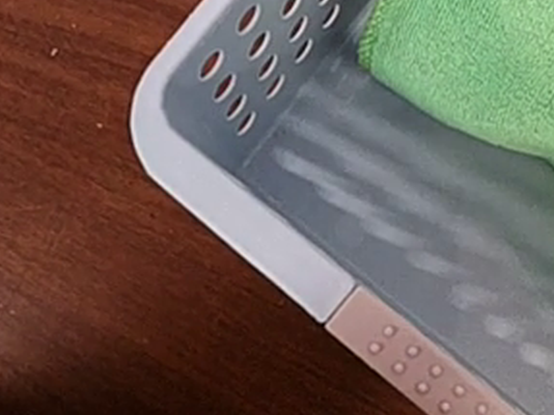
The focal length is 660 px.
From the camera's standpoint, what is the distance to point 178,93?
0.148 m

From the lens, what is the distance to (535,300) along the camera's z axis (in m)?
0.206

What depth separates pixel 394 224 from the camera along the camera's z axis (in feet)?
0.703

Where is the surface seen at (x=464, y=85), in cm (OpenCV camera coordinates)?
(5.2, -3.3, 17.4)

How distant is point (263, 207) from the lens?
13.5cm

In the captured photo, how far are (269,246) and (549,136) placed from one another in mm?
82

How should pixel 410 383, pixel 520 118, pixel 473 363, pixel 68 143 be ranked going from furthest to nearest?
pixel 68 143 > pixel 473 363 > pixel 520 118 > pixel 410 383

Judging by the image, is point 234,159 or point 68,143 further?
point 68,143

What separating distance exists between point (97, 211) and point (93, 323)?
0.132 feet

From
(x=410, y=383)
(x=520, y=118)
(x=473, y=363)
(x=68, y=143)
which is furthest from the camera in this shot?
(x=68, y=143)

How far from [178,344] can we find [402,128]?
10.5 centimetres

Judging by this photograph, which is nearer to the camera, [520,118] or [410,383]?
[410,383]

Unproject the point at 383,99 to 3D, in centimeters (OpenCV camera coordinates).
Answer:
(3.6, -3.6, 21.9)

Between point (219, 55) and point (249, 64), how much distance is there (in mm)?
17

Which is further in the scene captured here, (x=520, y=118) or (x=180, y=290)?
(x=180, y=290)

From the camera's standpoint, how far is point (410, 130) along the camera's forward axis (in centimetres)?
21.7

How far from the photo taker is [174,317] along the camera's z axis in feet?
0.724

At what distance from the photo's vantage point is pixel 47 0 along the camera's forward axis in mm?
244

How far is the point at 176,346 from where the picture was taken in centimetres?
21.9

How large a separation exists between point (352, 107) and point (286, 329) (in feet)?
0.254

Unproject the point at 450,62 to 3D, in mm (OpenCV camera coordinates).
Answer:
(48, -39, 173)

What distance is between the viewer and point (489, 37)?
164 mm
